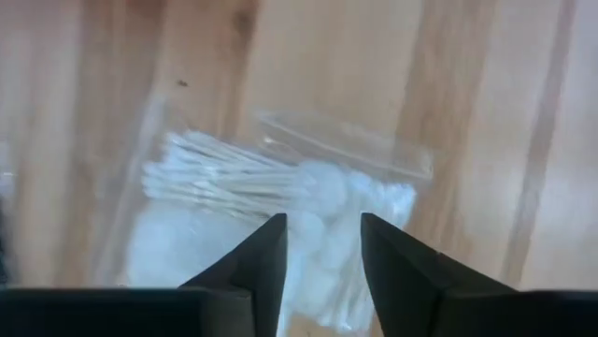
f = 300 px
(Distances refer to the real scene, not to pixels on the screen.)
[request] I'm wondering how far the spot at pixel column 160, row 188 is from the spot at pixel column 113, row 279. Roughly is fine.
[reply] 52 millimeters
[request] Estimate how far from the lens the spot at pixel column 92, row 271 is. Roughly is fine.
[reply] 150 millimeters
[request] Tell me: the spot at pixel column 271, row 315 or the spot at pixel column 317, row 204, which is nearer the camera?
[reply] the spot at pixel column 271, row 315
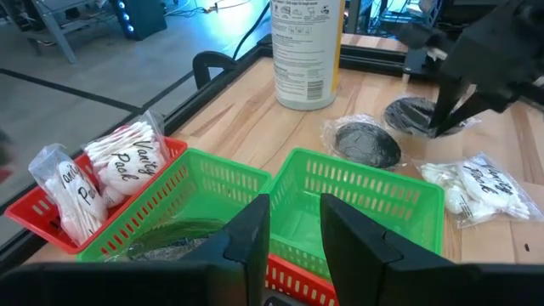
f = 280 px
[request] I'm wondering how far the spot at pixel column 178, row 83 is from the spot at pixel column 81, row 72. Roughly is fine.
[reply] 1120 millimeters
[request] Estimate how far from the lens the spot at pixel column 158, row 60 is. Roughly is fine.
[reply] 2710 millimeters
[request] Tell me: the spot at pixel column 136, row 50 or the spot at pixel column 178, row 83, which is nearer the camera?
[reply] the spot at pixel column 178, row 83
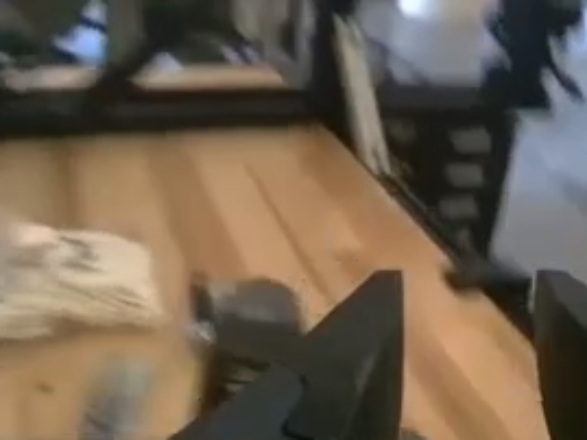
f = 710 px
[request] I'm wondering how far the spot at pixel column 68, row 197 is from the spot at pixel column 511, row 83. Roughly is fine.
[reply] 486 millimeters
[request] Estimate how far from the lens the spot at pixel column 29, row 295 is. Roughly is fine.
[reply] 405 millimeters
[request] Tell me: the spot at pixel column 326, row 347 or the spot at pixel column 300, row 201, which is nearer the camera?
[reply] the spot at pixel column 326, row 347
